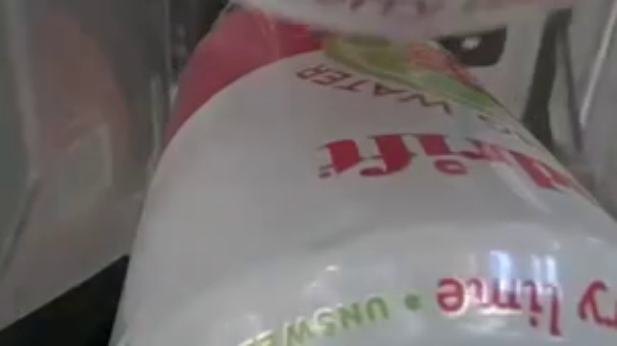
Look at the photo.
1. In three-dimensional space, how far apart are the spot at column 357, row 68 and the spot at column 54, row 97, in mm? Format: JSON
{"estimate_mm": 111}
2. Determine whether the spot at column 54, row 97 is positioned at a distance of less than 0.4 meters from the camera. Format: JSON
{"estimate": true}
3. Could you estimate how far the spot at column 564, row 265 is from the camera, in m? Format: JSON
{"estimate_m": 0.058}
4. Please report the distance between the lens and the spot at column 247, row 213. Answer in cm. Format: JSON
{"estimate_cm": 6.6}
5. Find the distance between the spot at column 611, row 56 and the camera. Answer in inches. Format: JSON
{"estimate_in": 6.8}
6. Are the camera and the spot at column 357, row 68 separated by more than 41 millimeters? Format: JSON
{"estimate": true}
